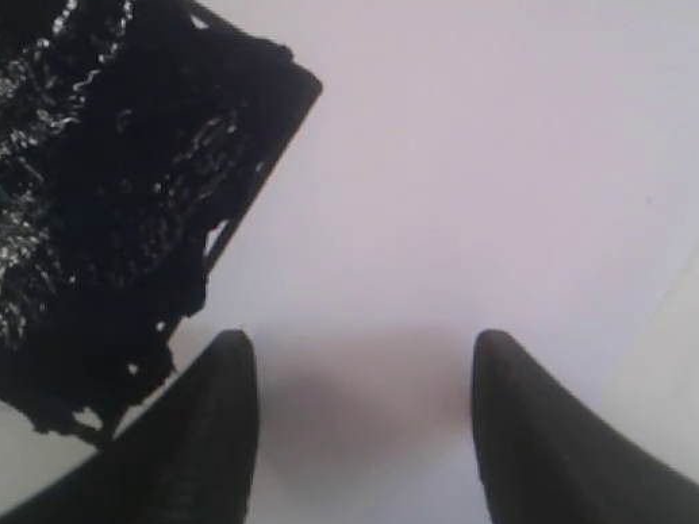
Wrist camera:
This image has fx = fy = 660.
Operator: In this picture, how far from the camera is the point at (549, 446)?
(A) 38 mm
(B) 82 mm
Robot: B
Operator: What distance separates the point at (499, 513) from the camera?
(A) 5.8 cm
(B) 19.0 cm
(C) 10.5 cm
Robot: C
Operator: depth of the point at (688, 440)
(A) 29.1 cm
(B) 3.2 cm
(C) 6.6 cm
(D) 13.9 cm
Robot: D
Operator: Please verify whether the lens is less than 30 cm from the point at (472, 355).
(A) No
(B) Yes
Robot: B
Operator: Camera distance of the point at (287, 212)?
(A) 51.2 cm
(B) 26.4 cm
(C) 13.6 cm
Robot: C
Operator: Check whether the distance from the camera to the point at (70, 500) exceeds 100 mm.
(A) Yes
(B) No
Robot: B
